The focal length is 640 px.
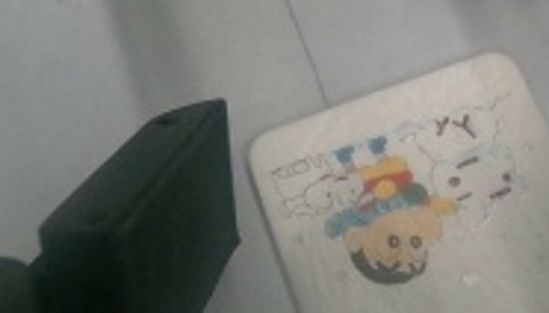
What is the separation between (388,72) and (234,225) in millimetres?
44

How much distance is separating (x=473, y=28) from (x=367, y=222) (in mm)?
49

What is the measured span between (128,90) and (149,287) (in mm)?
71

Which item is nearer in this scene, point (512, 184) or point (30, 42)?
point (512, 184)

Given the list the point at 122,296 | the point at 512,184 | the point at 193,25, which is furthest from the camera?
the point at 193,25

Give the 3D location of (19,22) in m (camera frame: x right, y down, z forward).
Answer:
(-0.052, -0.029, 0.145)

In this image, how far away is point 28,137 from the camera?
5.48 inches

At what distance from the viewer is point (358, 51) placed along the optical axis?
13.5cm

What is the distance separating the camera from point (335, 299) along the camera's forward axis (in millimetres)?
119

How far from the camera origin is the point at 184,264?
0.09 metres

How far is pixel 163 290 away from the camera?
8.0 centimetres

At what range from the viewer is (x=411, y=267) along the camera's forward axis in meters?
0.12

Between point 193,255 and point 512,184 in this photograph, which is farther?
point 512,184

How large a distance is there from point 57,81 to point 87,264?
3.14 inches

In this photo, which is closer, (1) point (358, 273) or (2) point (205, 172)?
(2) point (205, 172)

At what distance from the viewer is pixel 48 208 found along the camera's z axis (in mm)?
135

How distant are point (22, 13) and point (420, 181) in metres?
0.09

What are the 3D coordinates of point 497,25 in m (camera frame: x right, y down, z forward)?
(0.049, -0.029, 0.133)

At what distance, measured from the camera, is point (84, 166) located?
13.6 cm

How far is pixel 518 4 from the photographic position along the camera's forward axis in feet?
0.44

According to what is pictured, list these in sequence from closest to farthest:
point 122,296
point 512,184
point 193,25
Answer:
point 122,296
point 512,184
point 193,25

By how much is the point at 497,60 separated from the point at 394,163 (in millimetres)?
31

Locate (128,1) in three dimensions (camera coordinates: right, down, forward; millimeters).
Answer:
(-30, -33, 144)
